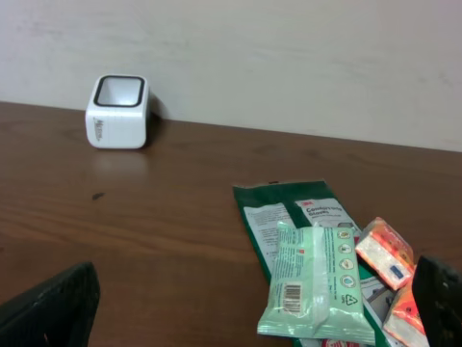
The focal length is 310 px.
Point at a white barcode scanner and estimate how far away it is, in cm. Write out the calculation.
Location: (116, 109)
Edge pixels: (86, 111), (148, 111)
Size in pixels = 148 - 86 = 62 px
True size ~ 9.1 cm
Distance from the camera = focal length * true size / size in pixels = 310 * 9.1 / 62 = 45.5 cm
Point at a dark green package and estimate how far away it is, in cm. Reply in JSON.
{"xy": [298, 203], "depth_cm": 39.7}
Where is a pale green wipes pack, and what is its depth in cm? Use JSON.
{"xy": [314, 309], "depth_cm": 24.1}
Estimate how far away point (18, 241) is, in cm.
31.4
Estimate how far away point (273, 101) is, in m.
0.592
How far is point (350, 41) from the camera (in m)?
0.531
